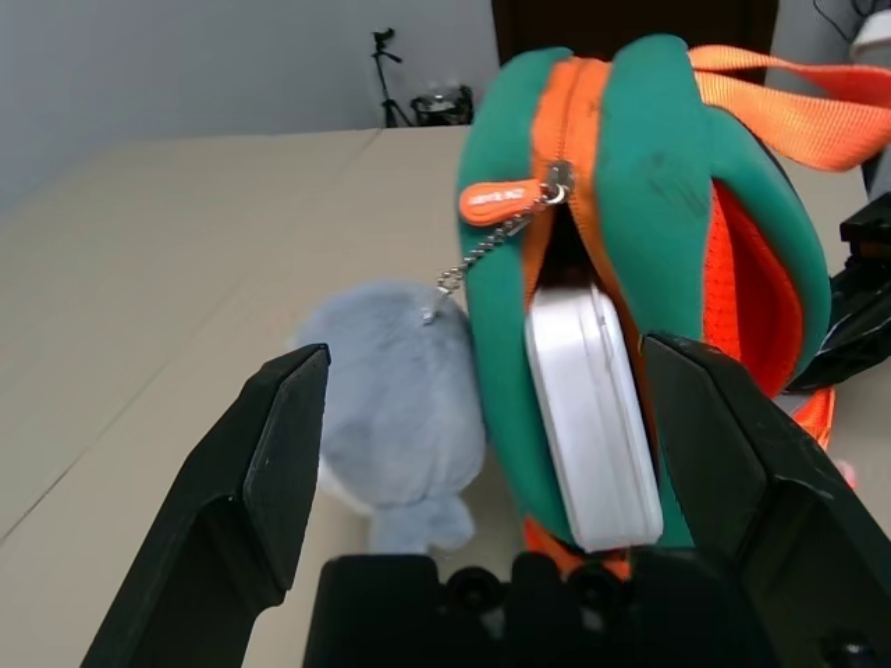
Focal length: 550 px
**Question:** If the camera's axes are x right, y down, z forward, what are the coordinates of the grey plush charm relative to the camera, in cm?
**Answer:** (-1.6, 2.4, 18.7)

